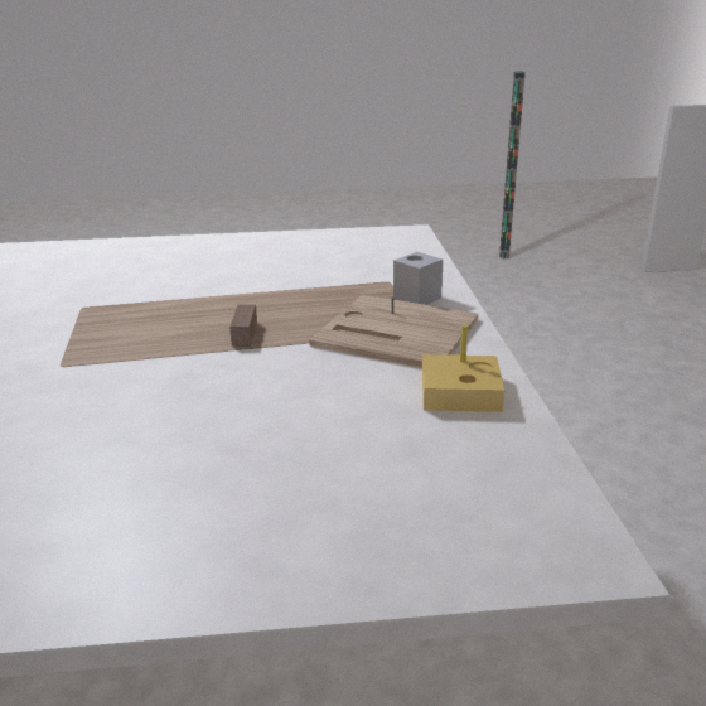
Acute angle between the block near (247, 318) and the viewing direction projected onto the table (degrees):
0°
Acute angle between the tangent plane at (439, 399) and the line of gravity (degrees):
0°
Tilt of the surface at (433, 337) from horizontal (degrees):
0°
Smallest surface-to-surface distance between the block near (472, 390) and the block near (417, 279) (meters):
0.244 metres
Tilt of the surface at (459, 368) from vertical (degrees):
89°
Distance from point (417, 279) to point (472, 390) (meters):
0.353 metres
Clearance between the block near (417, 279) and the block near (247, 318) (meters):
0.255 metres
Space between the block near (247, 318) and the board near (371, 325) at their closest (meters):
0.093 metres
